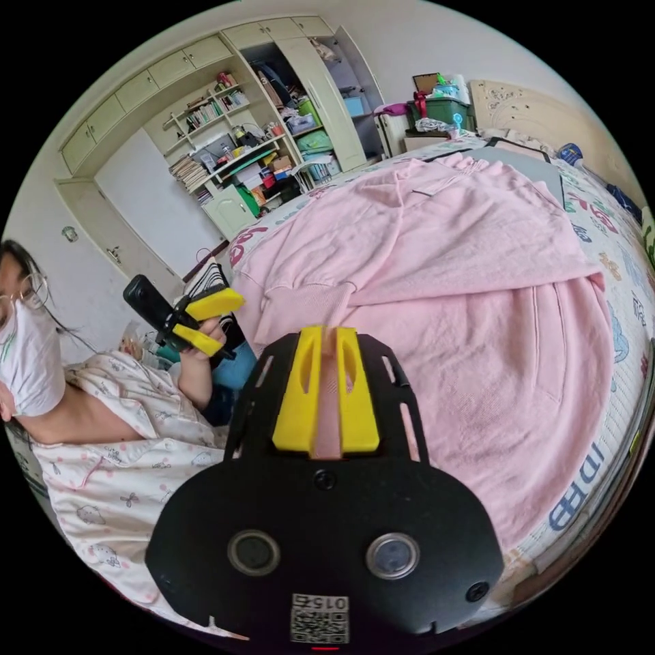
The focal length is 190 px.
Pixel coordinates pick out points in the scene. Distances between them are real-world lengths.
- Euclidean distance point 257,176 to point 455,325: 421 centimeters.
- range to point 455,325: 24 centimeters.
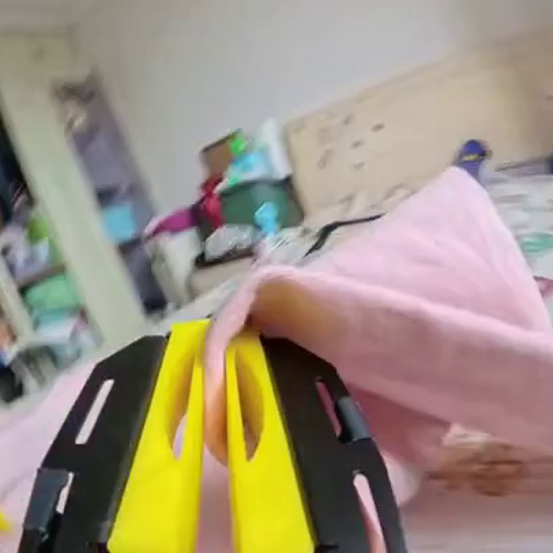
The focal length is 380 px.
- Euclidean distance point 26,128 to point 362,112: 346 centimeters.
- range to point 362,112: 316 centimeters.
